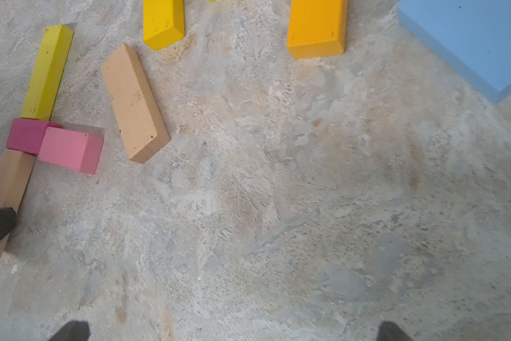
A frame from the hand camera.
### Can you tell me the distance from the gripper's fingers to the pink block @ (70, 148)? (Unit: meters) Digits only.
0.226

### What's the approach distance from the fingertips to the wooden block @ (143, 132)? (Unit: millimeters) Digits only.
152

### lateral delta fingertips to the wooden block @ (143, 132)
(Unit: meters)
left: 0.061

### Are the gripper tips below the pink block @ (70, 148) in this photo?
yes

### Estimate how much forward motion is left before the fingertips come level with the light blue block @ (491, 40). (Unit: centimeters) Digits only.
8.3

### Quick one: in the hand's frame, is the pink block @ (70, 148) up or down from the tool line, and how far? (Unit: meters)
down: 0.040

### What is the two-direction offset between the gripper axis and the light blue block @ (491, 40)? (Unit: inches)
right: 4.3, up: 2.4

